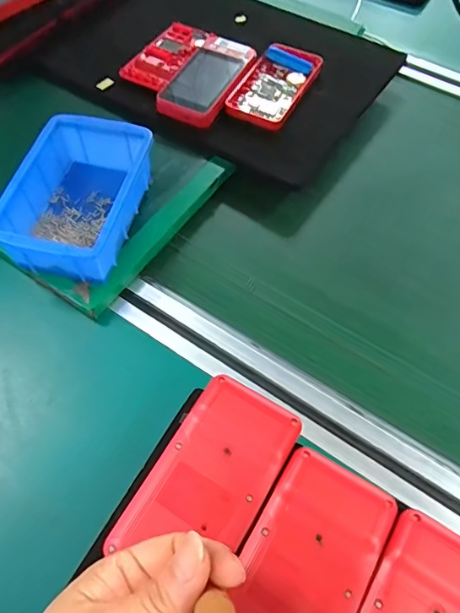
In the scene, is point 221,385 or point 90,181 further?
point 90,181

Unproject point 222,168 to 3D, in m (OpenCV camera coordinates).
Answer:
(-0.008, -0.137, 0.486)

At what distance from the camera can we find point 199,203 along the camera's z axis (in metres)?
0.479

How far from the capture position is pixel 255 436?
28.6cm

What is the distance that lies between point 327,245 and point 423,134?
19.6cm

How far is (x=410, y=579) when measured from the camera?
9.97 inches

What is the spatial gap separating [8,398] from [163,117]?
0.424 m

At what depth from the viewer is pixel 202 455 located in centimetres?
28.1

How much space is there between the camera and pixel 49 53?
567 millimetres

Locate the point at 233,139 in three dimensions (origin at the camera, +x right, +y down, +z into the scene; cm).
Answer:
(0.3, -17.2, 50.8)

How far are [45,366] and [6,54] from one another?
1.294 feet

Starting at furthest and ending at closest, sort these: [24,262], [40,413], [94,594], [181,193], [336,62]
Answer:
1. [40,413]
2. [336,62]
3. [181,193]
4. [24,262]
5. [94,594]

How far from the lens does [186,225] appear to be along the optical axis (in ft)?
1.598

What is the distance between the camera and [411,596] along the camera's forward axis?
24.9 centimetres

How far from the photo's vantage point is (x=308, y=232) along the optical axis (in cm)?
48.5

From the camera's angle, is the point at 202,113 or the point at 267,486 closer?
the point at 267,486

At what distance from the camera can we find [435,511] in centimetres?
34.5

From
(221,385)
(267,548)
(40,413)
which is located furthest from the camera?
(40,413)

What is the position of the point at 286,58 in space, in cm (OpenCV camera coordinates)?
(6.2, -27.2, 54.2)

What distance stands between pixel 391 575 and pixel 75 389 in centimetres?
57.0

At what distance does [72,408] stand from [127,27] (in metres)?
0.527

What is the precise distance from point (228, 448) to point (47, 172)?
1.015 feet

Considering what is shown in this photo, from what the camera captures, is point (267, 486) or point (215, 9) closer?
point (267, 486)
